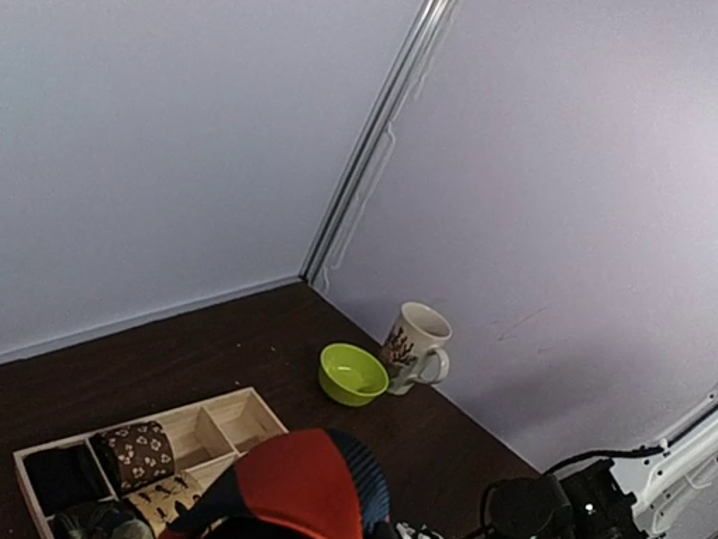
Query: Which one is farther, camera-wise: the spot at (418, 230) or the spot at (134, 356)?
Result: the spot at (418, 230)
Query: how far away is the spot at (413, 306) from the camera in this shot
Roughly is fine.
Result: 79 cm
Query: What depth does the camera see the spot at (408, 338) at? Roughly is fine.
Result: 74 cm
